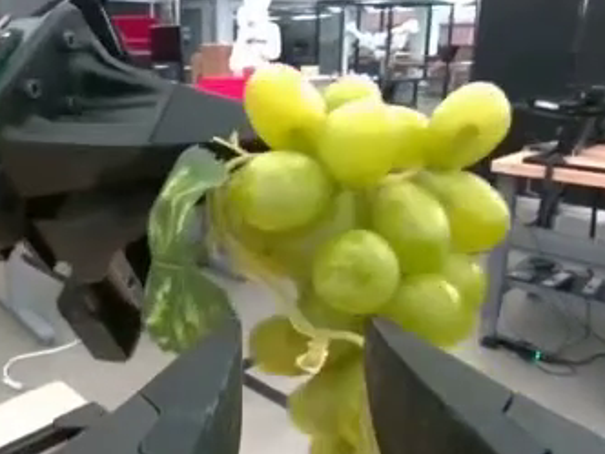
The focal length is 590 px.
Ranking pixel <61, 139> and pixel <8, 443> by depth, the farther comes out as pixel <8, 443>.
Of pixel <248, 174> and pixel <443, 436>, nearest the camera position is pixel <443, 436>.
The estimated distance from pixel <443, 436> to pixel <61, 139> is 122mm.
Of pixel <319, 274> and pixel <582, 33>, the one nearer the lens is pixel <319, 274>.
From the viewpoint of this photo, pixel <174, 166> is 153mm away.
The estimated distance from pixel <8, 443> to pixel <582, 33> is 3557mm.
